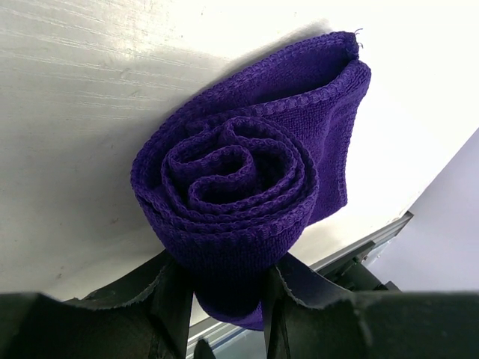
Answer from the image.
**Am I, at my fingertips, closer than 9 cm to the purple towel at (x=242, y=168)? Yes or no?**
yes

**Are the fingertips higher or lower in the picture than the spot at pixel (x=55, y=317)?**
higher

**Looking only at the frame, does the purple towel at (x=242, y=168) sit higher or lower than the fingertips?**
higher

